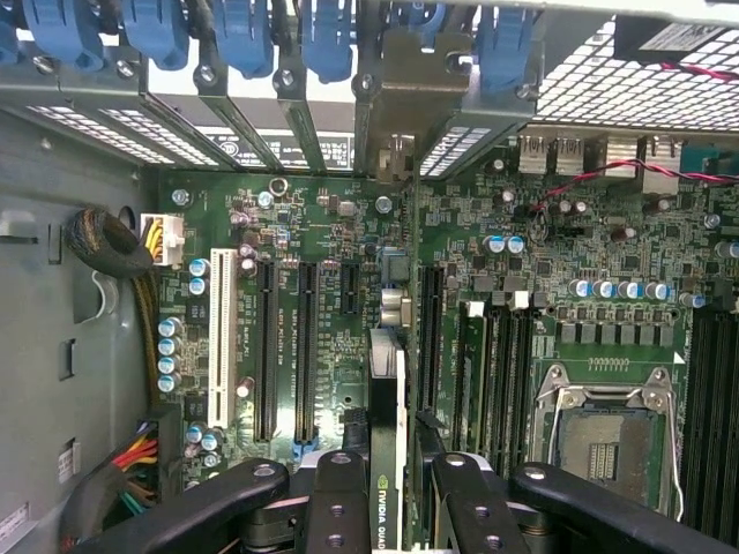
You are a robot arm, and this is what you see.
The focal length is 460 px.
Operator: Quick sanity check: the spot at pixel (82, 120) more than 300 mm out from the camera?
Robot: no
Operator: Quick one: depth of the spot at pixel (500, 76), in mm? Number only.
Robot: 110
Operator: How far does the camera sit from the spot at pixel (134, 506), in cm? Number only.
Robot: 19.4
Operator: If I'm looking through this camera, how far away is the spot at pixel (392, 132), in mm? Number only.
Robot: 139
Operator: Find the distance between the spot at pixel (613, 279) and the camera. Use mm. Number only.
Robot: 233
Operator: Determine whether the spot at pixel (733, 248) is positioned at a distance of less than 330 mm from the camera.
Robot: yes
